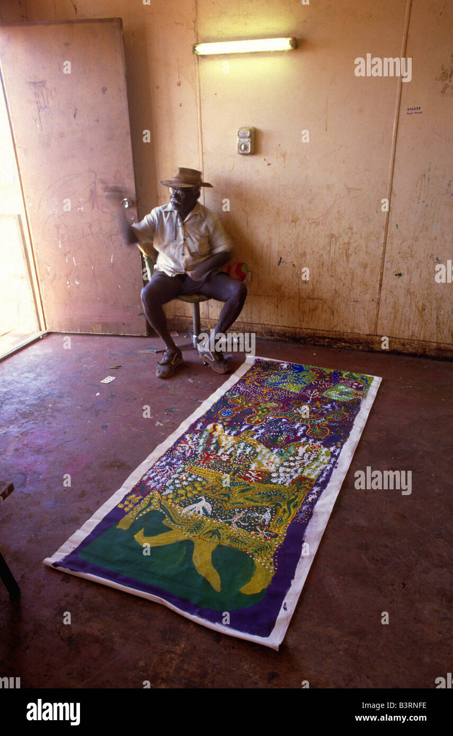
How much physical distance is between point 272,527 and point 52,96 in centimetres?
382

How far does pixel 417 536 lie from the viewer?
227cm

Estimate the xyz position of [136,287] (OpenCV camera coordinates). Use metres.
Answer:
(-0.82, -0.73, 4.42)

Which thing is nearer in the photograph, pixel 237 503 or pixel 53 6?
pixel 237 503

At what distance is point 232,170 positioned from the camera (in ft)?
13.4

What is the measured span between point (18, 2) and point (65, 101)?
0.92 m

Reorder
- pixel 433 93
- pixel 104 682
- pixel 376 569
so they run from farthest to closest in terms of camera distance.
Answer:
pixel 433 93 > pixel 376 569 > pixel 104 682

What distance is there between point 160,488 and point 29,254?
301cm

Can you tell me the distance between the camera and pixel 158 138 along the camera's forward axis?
4.20 meters

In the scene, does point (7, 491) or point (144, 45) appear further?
point (144, 45)

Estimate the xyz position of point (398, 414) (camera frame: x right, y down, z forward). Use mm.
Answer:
(1155, 311, 3273)

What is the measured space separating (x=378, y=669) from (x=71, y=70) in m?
4.47

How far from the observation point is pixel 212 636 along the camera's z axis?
1844 mm

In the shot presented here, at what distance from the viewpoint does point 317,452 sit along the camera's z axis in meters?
2.87

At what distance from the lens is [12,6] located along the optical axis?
13.3ft

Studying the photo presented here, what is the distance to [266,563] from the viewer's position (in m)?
2.12

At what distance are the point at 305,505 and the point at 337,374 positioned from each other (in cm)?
158

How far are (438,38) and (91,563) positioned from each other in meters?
3.86

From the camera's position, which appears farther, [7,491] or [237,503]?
[237,503]

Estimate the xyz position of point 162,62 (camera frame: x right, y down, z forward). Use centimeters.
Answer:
(-52, -249, 397)

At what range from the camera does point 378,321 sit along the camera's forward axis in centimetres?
413

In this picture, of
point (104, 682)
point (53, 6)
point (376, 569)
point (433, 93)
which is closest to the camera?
point (104, 682)

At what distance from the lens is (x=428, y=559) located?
2143 millimetres
